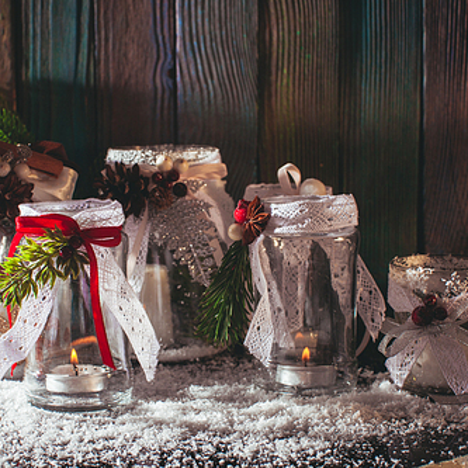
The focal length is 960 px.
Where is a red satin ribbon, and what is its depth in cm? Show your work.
Pixel: (87, 242)
Edges: (52, 214), (114, 367)
Apparent span = sqrt((114 - 52)^2 + (367 - 214)^2) = 165 px
True span ≈ 9.7 cm
Depth = focal length * true span / apparent span = 960 * 9.7 / 165 = 56.4 cm
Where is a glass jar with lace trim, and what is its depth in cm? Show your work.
Pixel: (174, 238)
Edges: (172, 145), (177, 359)
Apparent span = sqrt((177 - 172)^2 + (359 - 145)^2) = 214 px
True span ≈ 14.8 cm
Depth = focal length * true span / apparent span = 960 * 14.8 / 214 = 66.4 cm
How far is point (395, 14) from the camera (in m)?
0.740
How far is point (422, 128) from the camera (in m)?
0.751
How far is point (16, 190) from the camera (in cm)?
61.1
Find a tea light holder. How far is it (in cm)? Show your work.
Pixel: (449, 325)
Edges: (437, 401), (460, 256)
Apparent span = sqrt((460 - 437)^2 + (401 - 256)^2) = 147 px
True span ≈ 8.9 cm
Depth = focal length * true span / apparent span = 960 * 8.9 / 147 = 58.1 cm
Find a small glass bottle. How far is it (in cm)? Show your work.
Pixel: (76, 335)
Edges: (79, 203), (79, 411)
Apparent span = 411 - 203 = 208 px
True span ≈ 12.8 cm
Depth = focal length * true span / apparent span = 960 * 12.8 / 208 = 59.1 cm
